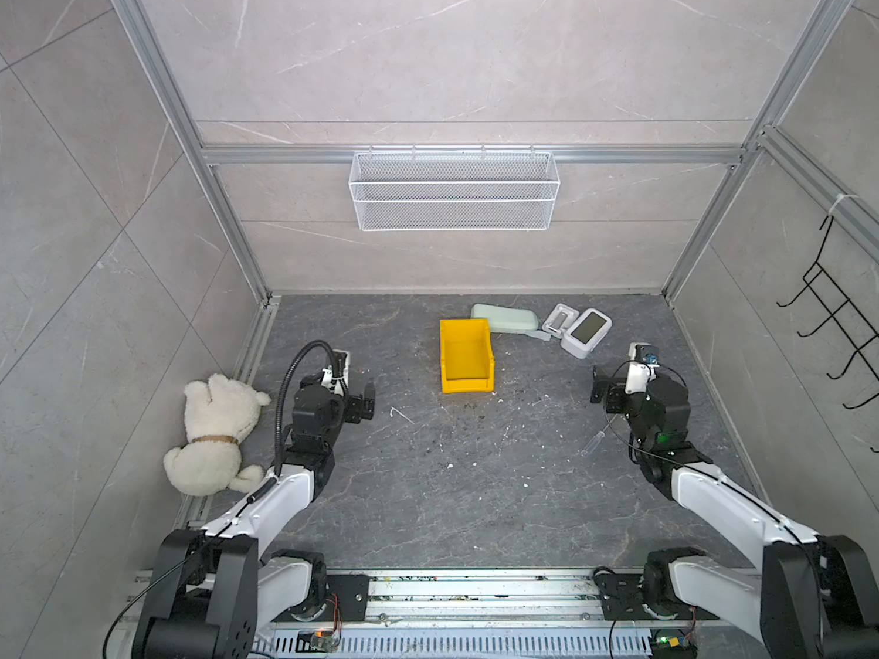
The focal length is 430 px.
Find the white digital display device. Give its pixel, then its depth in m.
(591, 329), 1.094 m
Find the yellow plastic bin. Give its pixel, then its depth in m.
(468, 364), 1.112 m
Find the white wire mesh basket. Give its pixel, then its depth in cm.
(383, 199), 102.4 cm
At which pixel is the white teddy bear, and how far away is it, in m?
(221, 410), 0.892 m
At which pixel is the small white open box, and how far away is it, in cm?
(557, 323), 114.4 cm
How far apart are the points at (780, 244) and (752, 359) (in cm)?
26.9
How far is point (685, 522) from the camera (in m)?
0.835
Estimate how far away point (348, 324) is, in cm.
116.3
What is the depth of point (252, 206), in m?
1.058
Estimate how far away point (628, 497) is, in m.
0.869
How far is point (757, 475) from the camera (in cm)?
94.6
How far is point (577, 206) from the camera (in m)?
1.056
